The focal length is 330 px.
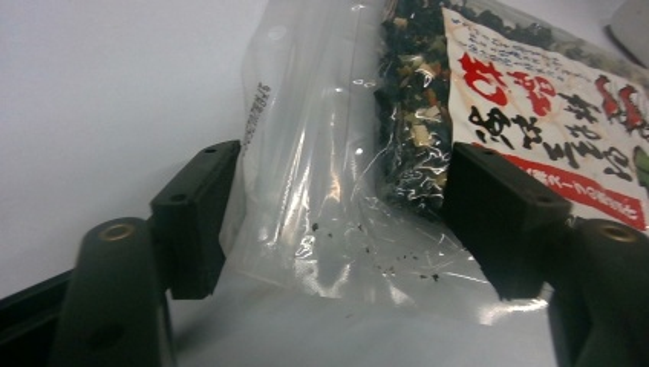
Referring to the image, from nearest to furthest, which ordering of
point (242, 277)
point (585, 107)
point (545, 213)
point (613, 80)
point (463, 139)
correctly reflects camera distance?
point (545, 213), point (242, 277), point (463, 139), point (585, 107), point (613, 80)

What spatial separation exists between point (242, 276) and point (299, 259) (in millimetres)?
17

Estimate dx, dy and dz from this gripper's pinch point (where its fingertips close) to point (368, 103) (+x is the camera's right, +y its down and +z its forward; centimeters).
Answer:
(1.1, -2.4, 1.1)

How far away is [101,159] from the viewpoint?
97 mm

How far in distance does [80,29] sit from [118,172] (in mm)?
59

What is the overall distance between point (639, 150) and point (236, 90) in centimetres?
17.3

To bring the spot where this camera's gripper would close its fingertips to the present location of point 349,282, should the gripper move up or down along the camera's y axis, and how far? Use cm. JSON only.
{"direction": "down", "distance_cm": 3.5}

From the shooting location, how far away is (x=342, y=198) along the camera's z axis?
0.335ft

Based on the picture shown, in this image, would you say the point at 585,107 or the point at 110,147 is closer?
the point at 110,147

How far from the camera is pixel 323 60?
5.03 inches

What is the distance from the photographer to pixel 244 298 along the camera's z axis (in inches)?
3.63

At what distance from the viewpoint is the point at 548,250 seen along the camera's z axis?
0.070 meters

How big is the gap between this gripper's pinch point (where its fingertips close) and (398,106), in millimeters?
34

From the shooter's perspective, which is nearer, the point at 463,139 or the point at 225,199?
the point at 225,199

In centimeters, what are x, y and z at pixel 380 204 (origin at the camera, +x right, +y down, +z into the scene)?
(1.7, 0.6, 10.2)

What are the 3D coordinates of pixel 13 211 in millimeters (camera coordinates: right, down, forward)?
(-80, 7, 85)

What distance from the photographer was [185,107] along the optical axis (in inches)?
4.48

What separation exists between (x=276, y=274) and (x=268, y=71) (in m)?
0.075

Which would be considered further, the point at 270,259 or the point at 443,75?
the point at 443,75

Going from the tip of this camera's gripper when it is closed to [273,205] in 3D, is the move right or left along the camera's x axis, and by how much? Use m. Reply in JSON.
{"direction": "left", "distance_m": 0.020}

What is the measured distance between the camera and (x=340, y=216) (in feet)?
0.329

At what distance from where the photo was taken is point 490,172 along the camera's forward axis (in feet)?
0.267

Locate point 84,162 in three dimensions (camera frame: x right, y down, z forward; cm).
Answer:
(-6.9, -0.6, 9.5)

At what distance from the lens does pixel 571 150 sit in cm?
13.1

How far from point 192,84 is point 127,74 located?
21mm

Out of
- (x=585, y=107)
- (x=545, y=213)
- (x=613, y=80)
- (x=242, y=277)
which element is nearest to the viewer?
(x=545, y=213)

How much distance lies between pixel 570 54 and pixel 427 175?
0.449ft
